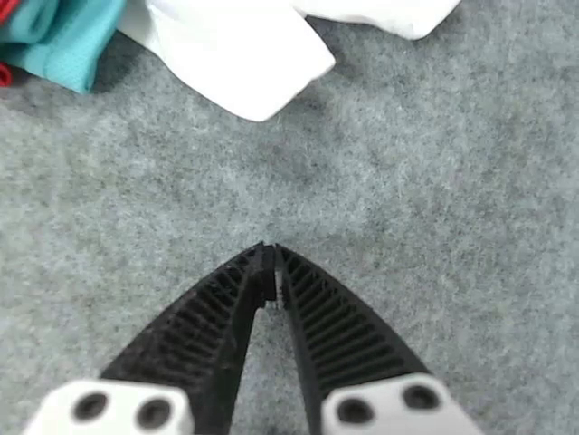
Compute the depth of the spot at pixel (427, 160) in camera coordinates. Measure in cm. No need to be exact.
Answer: 14 cm
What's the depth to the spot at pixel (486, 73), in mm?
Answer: 145 mm
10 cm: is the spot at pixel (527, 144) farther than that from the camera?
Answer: yes
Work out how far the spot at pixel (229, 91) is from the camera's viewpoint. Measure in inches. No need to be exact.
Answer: 5 in
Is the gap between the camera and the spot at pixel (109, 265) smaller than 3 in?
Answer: no
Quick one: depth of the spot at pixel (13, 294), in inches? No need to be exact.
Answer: 5 in
